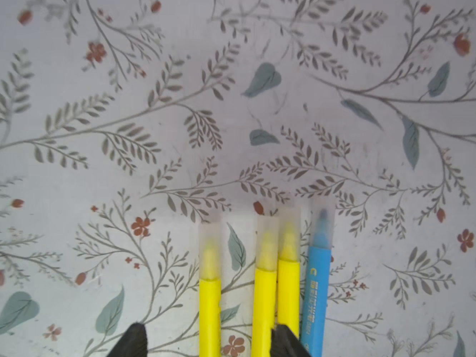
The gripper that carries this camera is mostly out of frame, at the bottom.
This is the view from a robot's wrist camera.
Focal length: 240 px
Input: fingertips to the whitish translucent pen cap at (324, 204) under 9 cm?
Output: No
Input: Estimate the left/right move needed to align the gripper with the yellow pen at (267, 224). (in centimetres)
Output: right 4.1
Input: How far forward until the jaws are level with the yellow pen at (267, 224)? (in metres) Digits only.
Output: 0.085
